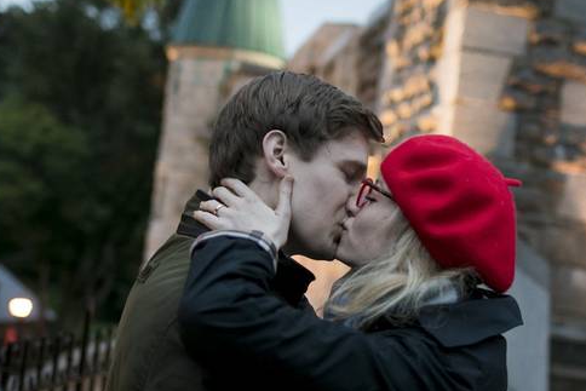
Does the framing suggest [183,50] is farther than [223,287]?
Yes

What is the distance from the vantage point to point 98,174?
104 ft

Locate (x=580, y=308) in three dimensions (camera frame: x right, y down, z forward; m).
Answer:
(2.19, 0.86, 6.99)

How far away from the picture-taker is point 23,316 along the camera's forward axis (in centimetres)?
373

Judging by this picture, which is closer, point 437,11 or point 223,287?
point 223,287

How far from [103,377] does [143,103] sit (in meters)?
27.2

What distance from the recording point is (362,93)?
9533 millimetres

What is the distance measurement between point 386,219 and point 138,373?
575 millimetres

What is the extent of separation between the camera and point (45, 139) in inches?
1203

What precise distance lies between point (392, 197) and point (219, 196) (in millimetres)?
354

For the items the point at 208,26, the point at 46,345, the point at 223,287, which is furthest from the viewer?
the point at 208,26

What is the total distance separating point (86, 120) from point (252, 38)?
18.3 metres

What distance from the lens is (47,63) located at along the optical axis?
3386 cm

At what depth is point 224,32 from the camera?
16.2m

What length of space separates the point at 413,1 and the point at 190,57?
8838mm

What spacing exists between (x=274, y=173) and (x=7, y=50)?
140ft

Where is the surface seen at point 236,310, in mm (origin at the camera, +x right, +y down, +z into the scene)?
(-79, 162, 1304)

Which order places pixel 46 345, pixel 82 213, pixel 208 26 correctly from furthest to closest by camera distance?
1. pixel 82 213
2. pixel 208 26
3. pixel 46 345

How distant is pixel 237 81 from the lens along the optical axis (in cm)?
1587

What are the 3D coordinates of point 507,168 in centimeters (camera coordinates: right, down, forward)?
(160, -20, 691)

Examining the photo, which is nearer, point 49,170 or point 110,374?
point 110,374

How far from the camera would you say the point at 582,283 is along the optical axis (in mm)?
6997

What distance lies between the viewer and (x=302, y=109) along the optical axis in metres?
1.57
